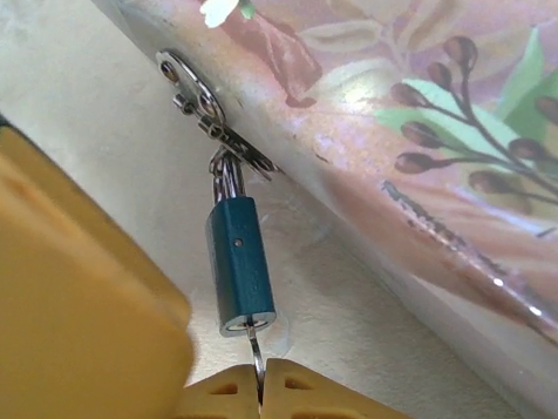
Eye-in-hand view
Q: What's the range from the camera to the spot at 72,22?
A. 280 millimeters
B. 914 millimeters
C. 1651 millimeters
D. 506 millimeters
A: A.
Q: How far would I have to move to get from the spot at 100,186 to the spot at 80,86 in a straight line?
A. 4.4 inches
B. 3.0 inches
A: B.
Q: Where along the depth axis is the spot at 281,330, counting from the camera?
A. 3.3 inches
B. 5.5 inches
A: B.
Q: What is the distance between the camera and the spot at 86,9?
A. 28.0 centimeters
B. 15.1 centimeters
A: A.
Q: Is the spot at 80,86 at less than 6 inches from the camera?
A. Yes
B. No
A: B.
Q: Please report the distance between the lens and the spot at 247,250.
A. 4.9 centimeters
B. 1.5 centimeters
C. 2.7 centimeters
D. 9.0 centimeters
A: D.
